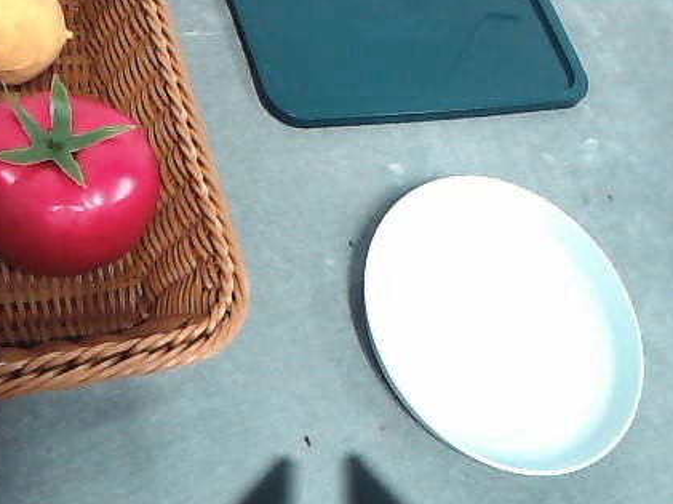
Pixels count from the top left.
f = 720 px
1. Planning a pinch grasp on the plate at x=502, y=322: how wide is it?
Around 0.191m across.
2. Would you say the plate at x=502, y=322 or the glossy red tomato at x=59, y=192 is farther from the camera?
I think the plate.
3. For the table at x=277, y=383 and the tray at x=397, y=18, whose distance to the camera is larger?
It's the tray.
